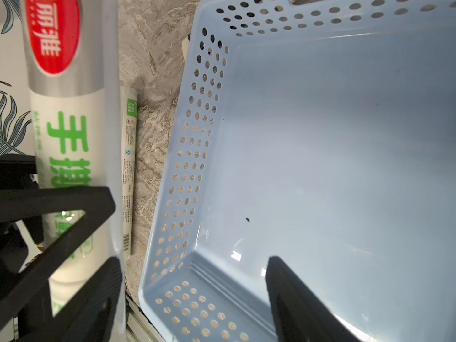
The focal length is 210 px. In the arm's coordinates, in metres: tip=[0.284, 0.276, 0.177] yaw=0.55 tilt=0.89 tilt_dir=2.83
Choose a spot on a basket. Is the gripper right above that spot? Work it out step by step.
Basket: pixel (335, 163)
Going straight down, the gripper lands at: (296, 225)
Offset right in the image ≈ 0.041 m
Offset up in the image ≈ 0.058 m
Image right, in the arm's axes = (cos(yaw), sin(yaw)) = (cos(0.55), sin(0.55)) = (0.853, 0.523)
Image up, in the arm's axes = (-sin(yaw), cos(yaw)) = (-0.523, 0.853)
Move = offset right · image right + offset up · image up = 0.041 · (0.853, 0.523) + 0.058 · (-0.523, 0.853) = (0.005, 0.071) m
New position = tip + move = (0.284, 0.276) + (0.005, 0.071) = (0.289, 0.347) m
Distance to move = √(0.005² + 0.071²) = 0.071 m
Lined up (within 0.02 m)? 0.071 ≥ 0.02, so no
